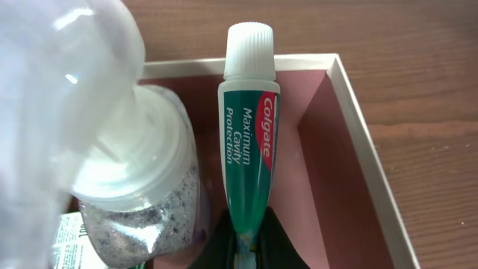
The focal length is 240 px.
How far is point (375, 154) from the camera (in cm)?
11.3
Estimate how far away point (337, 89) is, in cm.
13.7
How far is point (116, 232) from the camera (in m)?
0.085
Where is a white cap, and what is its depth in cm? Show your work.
Pixel: (249, 54)
Endpoints: (227, 50), (272, 51)
Size in pixels = √((272 − 227)² + (51 − 50)²) = 45 px
Actual size ≈ 1.5 cm
Distance = focal length × actual size / size in pixels = 240 × 1.5 / 45 = 8.0 cm
